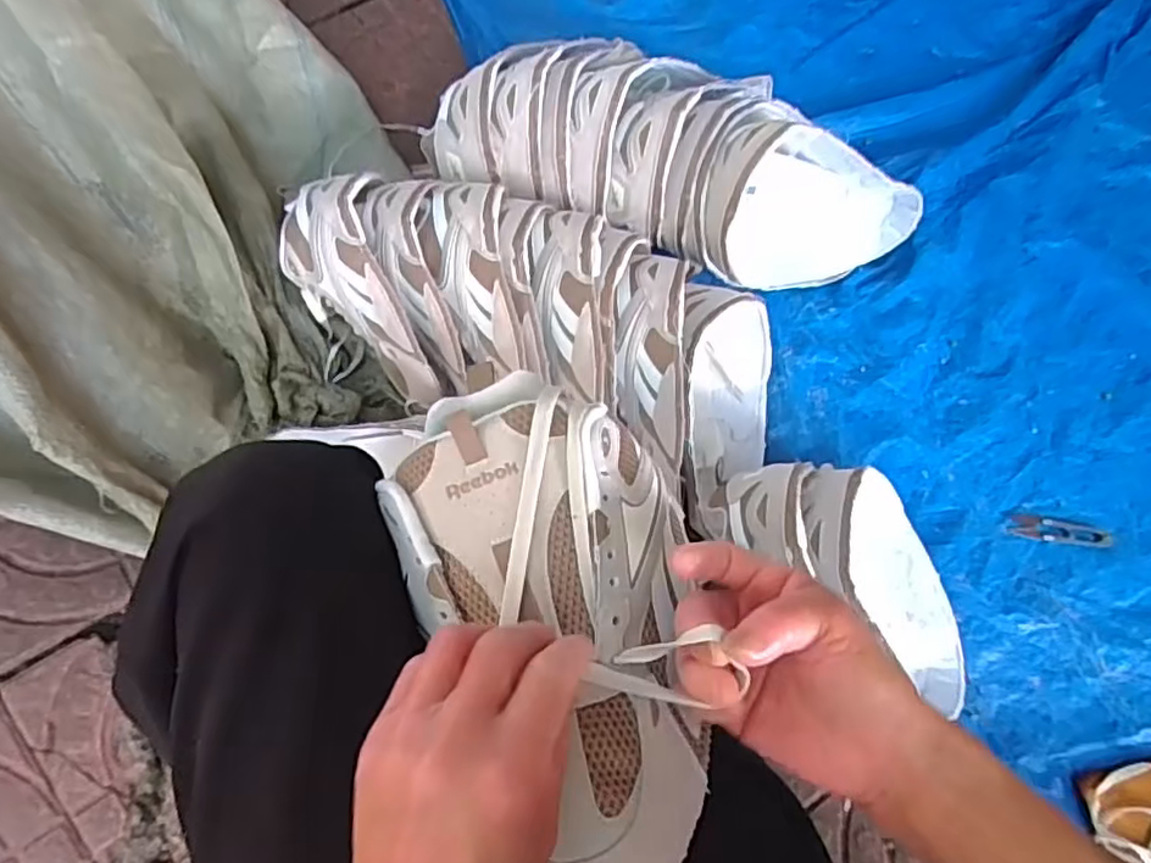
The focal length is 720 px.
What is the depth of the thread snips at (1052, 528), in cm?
74.0
